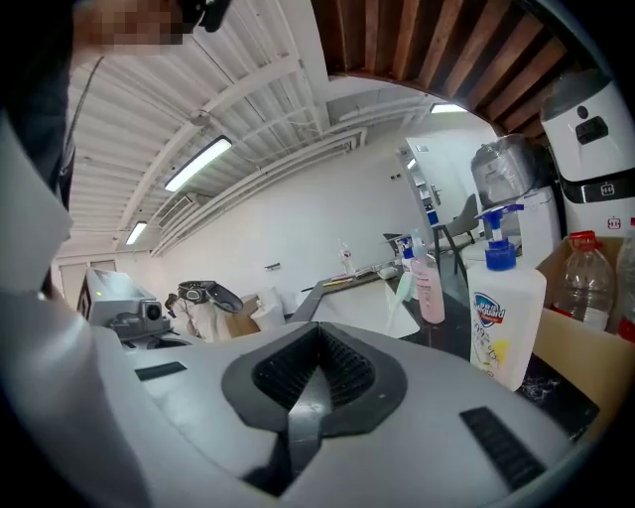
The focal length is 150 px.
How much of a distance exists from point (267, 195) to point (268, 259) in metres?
1.205

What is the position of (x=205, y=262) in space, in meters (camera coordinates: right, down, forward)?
(-2.710, 0.294, 3.052)

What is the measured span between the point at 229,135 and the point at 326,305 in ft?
6.931

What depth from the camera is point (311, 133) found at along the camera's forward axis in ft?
6.792

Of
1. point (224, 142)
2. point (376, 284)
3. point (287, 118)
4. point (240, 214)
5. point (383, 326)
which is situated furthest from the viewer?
point (240, 214)

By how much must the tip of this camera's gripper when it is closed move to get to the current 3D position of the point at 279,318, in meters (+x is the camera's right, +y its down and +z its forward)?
(-0.699, 1.145, 2.311)

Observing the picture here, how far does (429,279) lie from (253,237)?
2.945 meters

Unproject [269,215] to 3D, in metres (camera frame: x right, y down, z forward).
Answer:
(-0.942, -0.640, 2.673)

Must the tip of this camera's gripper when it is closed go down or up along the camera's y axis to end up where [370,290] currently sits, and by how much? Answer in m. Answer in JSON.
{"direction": "down", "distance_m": 0.117}

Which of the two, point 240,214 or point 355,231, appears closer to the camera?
point 355,231

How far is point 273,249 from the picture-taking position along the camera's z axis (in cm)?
269.9

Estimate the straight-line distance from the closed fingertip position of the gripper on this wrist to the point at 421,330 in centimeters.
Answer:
27.1

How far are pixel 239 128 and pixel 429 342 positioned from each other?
2.535 metres

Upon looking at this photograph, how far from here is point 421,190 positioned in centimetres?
217.8

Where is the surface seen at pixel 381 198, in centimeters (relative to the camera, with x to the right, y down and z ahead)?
(102.1, -85.0, 231.1)

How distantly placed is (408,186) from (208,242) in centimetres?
423.7

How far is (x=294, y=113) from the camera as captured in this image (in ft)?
4.651

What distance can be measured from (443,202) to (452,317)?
2517 millimetres

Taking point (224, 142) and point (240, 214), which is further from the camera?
point (240, 214)

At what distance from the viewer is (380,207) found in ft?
7.624

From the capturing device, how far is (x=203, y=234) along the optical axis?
301.6cm

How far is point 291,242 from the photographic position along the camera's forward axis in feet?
8.623

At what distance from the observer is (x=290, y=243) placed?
2633 millimetres

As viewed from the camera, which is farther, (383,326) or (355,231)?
(355,231)

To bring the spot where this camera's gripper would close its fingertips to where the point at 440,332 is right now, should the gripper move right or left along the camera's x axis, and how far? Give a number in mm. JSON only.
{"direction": "right", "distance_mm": 228}

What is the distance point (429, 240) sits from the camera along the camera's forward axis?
2184 mm

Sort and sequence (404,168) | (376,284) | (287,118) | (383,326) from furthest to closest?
1. (404,168)
2. (287,118)
3. (376,284)
4. (383,326)
